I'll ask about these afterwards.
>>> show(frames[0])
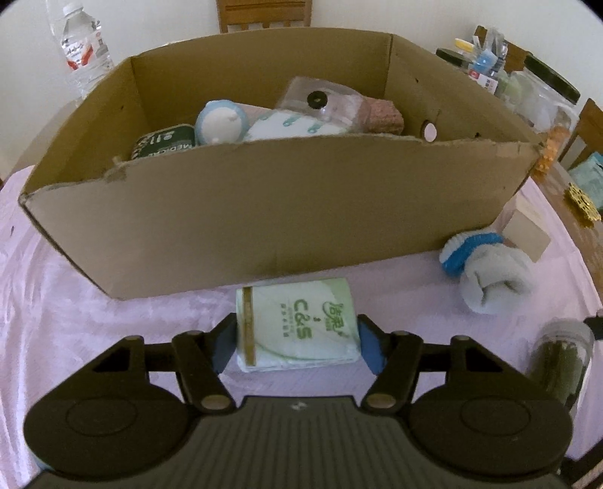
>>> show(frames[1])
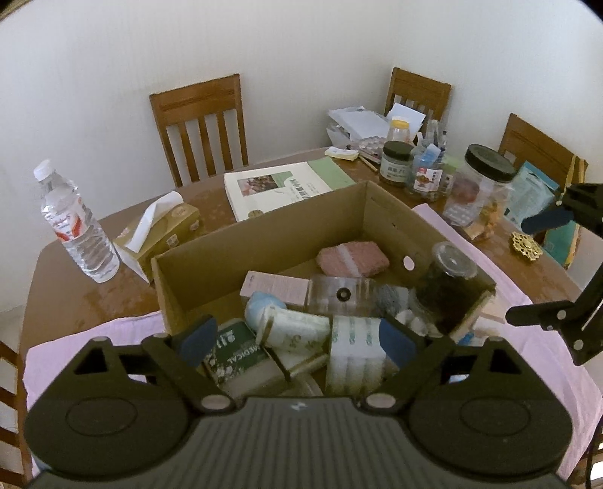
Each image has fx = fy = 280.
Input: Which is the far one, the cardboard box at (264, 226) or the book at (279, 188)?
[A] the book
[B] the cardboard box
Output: A
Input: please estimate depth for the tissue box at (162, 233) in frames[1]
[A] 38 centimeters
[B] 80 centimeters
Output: A
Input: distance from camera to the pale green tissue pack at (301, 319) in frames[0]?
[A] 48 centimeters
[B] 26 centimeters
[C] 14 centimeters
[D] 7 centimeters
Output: C
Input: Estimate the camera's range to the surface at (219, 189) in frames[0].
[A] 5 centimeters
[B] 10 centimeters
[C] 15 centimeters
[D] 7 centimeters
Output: B
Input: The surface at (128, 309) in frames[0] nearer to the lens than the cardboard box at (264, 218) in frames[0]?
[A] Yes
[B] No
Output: B
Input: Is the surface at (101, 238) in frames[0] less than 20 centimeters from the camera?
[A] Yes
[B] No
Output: A
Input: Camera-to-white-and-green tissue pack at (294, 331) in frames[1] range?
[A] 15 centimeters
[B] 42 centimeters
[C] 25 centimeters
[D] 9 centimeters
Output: C
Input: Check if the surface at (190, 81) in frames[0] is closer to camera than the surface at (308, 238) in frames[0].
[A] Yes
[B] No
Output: B
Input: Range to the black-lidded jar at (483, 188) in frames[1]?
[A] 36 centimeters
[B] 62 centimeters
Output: A
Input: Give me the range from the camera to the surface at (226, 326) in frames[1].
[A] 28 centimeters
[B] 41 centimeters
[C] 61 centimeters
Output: A
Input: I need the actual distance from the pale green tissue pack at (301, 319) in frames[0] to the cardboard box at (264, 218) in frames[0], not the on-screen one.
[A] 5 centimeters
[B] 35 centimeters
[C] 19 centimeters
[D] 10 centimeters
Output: A
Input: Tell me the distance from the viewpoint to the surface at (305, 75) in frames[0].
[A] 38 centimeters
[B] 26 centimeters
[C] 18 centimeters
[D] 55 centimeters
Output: B
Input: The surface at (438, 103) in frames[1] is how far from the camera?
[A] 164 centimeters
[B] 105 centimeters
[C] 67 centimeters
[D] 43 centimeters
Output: B
